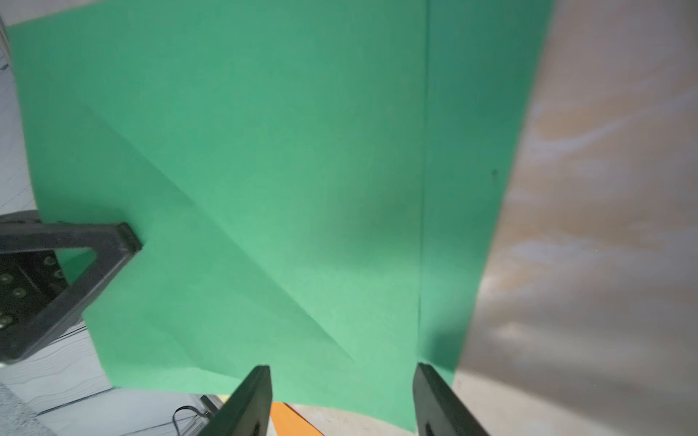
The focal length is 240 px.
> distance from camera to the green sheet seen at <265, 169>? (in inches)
Approx. 3.6 inches.
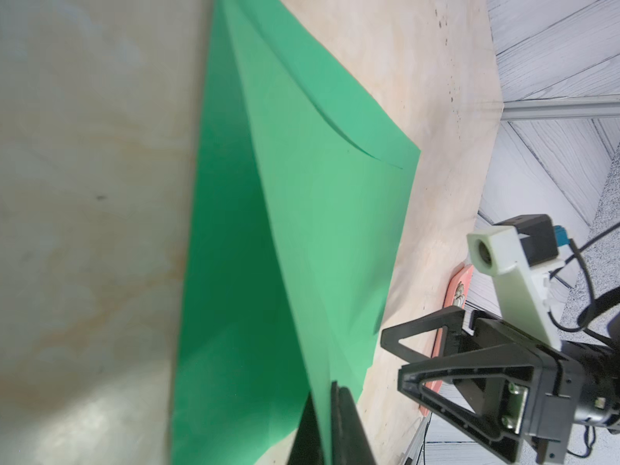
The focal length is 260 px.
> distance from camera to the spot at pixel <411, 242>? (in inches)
Approx. 10.3 inches.
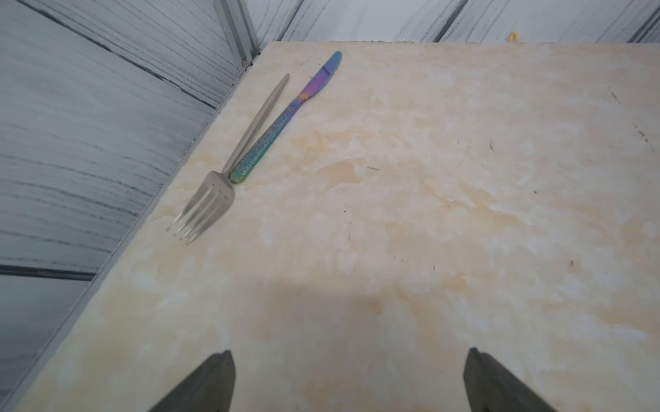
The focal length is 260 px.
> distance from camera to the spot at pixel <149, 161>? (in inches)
Approx. 10.9 inches.
